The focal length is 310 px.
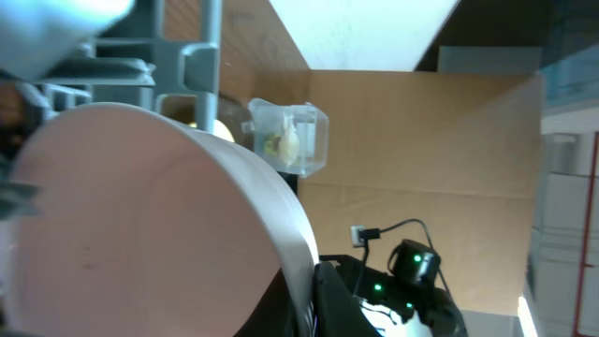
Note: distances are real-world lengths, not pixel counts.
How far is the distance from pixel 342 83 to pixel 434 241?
2.100 feet

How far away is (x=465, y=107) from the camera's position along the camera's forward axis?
101.4 centimetres

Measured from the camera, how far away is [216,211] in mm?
149

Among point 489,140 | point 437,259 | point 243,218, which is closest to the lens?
point 243,218

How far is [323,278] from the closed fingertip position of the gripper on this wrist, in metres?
0.019

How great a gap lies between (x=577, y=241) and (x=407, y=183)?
216.6 centimetres

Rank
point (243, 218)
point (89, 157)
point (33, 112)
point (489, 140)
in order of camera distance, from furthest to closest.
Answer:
1. point (489, 140)
2. point (33, 112)
3. point (243, 218)
4. point (89, 157)

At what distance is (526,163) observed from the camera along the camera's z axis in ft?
3.212

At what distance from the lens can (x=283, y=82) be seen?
0.747 metres

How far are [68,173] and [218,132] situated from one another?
26.6cm

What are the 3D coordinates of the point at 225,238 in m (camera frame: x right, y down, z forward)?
(-0.038, 0.034, 0.151)

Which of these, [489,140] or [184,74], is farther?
[489,140]

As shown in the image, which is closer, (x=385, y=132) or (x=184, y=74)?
(x=184, y=74)

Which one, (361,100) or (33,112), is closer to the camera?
(33,112)

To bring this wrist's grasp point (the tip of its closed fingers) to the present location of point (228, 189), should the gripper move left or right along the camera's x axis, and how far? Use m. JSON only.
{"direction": "left", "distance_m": 0.034}

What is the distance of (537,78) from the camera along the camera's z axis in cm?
97.9

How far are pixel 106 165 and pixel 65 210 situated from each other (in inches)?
1.02

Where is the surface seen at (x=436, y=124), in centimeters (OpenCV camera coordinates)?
(45.8, -15.5, 103.3)

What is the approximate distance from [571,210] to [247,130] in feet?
9.184

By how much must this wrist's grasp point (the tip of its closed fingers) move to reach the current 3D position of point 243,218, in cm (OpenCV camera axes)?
(-2.8, -1.0, 5.3)

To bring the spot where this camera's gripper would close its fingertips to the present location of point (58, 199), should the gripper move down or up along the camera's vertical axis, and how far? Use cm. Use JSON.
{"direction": "up", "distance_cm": 2.1}

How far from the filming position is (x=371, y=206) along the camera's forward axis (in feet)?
3.573

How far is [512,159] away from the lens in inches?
38.85

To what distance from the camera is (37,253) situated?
0.124 metres

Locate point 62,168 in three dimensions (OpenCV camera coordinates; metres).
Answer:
(-0.098, -0.001, 0.123)

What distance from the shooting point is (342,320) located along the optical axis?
0.059 m

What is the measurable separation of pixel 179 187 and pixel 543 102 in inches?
47.26
